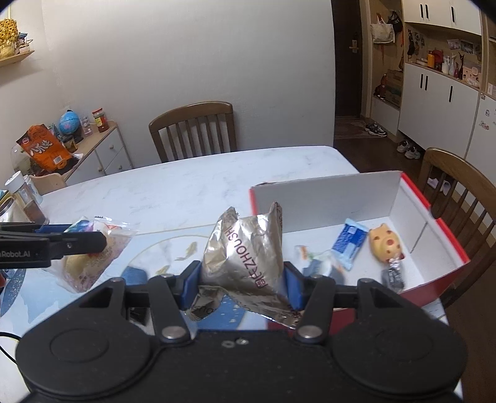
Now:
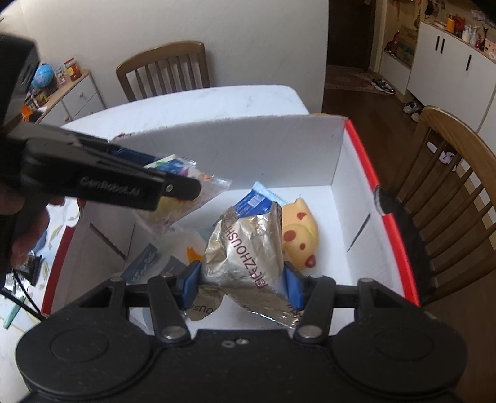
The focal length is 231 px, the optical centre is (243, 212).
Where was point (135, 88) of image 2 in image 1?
[165, 144]
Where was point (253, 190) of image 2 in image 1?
[346, 224]
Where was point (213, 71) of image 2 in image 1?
[239, 131]
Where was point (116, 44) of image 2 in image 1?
[146, 100]
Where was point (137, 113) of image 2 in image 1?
[208, 168]
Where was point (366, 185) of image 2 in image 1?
[422, 207]
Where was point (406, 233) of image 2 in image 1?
hidden
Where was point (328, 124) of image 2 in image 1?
[392, 175]
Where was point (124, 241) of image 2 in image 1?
hidden
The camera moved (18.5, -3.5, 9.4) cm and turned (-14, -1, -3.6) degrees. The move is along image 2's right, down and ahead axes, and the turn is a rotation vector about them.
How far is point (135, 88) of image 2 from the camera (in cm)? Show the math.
In image 1: (165, 144)
Lens distortion: too large to triangulate
Depth ~ 98.3 cm
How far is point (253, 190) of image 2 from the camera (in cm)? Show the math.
In image 1: (346, 224)
Lens distortion: too large to triangulate
Depth ~ 29.4 cm
